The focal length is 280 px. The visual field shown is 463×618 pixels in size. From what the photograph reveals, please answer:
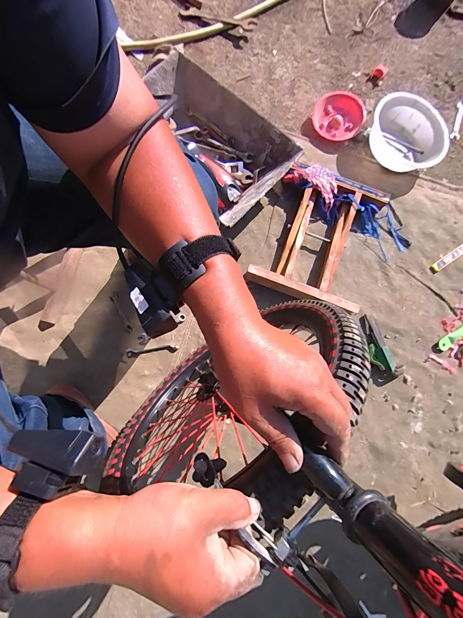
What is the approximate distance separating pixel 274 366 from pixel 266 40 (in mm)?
1318

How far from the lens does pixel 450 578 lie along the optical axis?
0.470 feet

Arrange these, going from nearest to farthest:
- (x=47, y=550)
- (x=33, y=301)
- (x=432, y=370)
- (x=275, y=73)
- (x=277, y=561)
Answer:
(x=47, y=550)
(x=277, y=561)
(x=33, y=301)
(x=432, y=370)
(x=275, y=73)

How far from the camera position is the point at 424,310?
81.7 cm

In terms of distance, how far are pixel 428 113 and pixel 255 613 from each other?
1.47 metres

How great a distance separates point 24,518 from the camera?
0.566 ft

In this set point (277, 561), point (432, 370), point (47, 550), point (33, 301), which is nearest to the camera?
point (47, 550)

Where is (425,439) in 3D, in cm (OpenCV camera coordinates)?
(50.7, 34.7, 74.5)

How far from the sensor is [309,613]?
624mm

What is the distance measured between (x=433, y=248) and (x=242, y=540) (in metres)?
0.95

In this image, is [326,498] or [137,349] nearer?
[326,498]

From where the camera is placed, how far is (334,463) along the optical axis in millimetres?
225

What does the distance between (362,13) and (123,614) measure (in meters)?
1.98

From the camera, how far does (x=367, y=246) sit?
2.800 feet

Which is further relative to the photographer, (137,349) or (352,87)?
(352,87)

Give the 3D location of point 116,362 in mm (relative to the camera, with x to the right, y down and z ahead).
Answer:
(-310, 147, 714)

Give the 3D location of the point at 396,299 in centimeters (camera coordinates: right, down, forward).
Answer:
(46.9, -2.3, 82.0)

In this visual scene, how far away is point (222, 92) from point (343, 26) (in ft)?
2.09

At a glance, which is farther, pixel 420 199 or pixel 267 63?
pixel 267 63

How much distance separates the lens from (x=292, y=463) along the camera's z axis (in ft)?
0.72

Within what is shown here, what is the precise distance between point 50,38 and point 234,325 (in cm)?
20.9

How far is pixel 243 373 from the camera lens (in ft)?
0.70

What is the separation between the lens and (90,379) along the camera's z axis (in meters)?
0.69
